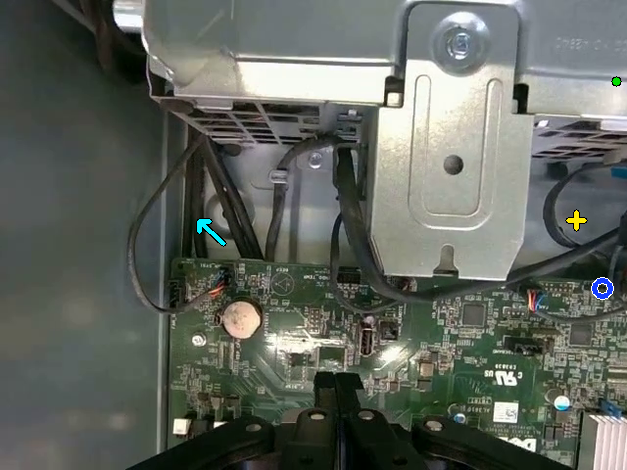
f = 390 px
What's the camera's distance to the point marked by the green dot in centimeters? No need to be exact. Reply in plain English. Looks like 12 centimeters.
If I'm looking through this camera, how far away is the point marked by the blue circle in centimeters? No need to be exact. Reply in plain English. The camera is 20 centimeters from the point marked by the blue circle.
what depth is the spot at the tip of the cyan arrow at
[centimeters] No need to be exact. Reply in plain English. I'd estimate 22 centimeters.
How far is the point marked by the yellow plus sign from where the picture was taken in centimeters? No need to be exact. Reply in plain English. About 22 centimeters.
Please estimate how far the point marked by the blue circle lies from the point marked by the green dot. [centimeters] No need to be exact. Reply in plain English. It comes to 13 centimeters.
